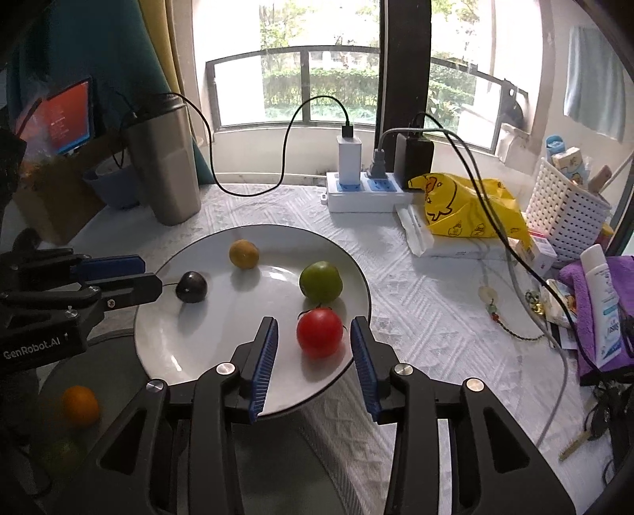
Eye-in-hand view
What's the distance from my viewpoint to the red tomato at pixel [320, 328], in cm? About 14.3 cm.
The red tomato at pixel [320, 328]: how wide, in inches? About 1.1 in.
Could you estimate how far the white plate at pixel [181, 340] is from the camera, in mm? About 162 mm.
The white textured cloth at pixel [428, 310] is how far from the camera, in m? About 0.185 m.
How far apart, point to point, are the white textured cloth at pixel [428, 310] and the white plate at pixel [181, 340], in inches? About 7.9 in.
